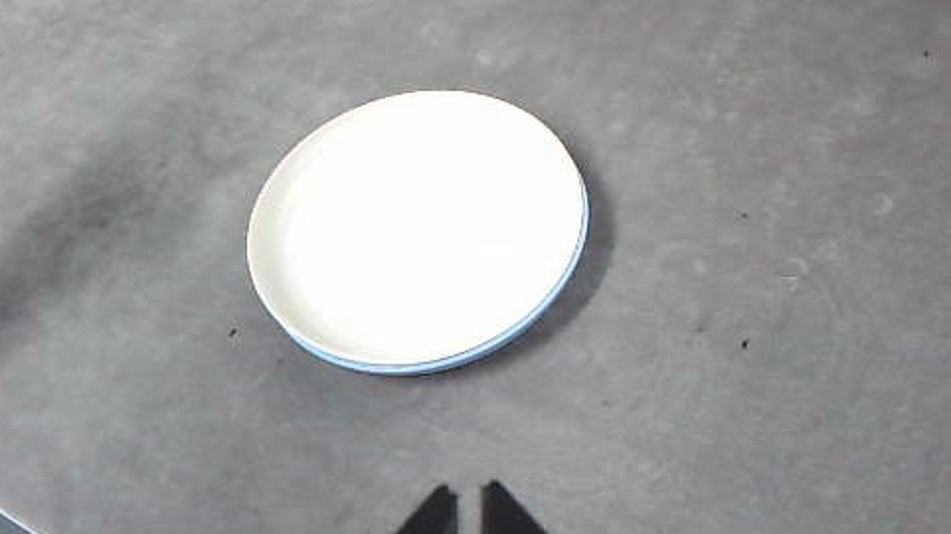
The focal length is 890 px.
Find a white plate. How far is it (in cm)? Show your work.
Location: (416, 232)
Opposite edges: (267, 307), (569, 156)
Span in the image = sqrt((569 - 267)^2 + (307 - 156)^2) = 338 px
True span ≈ 19.8 cm
Distance = focal length * true span / span in the image = 890 * 19.8 / 338 = 52.1 cm
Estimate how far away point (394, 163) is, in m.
0.579
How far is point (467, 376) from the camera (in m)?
0.489
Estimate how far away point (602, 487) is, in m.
0.434
